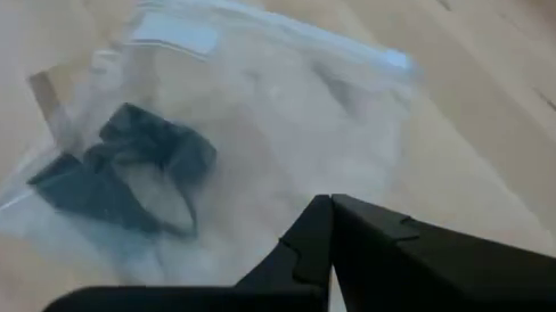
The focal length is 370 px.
Q1. Find which of the spot at (370, 54) and the spot at (419, 185) lies farther from the camera.
A1. the spot at (370, 54)

Q2. What's the camera depth reading for the spot at (248, 21)?
A2. 21.4 cm

Q3. Camera-to-spot at (160, 114) range?
A3. 18.8 cm

Q4. Checking: how far is the spot at (262, 125) from my camera right now?
A4. 18.8 cm

Q5. Please report the distance between the lens and the spot at (47, 95).
A5. 19.0 cm

